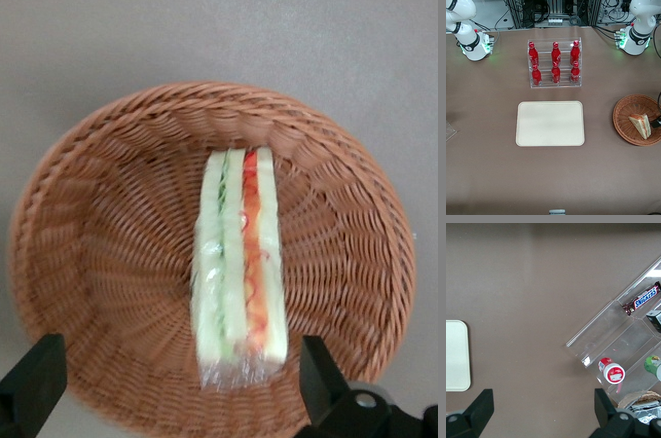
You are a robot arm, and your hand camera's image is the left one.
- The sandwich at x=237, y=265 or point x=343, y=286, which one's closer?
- The sandwich at x=237, y=265.
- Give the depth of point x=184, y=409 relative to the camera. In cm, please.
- Approximately 34.7 centimeters.
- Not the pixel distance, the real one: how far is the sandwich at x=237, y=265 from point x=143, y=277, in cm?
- It comes to 12.6 centimeters.
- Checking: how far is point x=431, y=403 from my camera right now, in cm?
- It's roughly 37.2 centimeters from the lens.
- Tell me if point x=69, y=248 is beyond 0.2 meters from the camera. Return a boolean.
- True
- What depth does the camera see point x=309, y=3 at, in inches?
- The depth is 10.8 inches.
